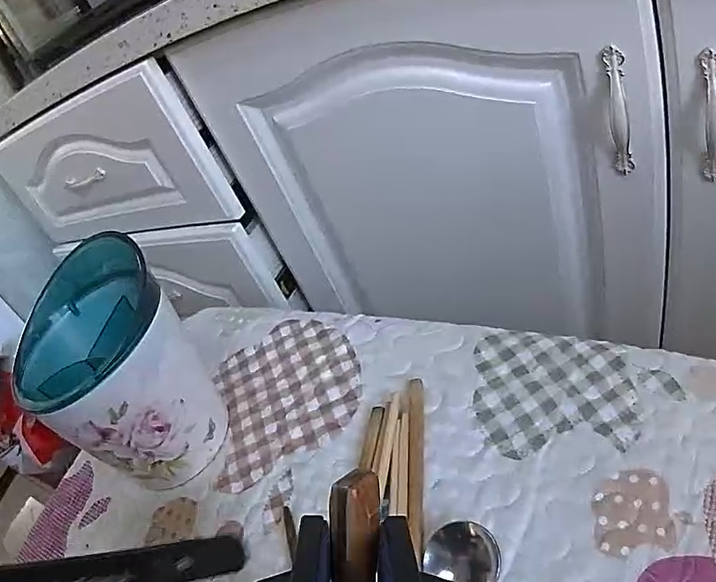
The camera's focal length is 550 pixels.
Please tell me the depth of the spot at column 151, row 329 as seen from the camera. 29 cm
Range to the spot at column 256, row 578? 27 cm
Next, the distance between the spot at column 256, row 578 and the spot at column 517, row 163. 37 cm
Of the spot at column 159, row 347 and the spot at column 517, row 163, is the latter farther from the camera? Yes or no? Yes
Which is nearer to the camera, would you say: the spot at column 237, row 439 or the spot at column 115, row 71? The spot at column 237, row 439
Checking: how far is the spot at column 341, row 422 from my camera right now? 34 cm
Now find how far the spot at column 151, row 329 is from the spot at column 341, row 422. 13 cm
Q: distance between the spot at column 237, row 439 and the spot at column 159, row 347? 10 cm
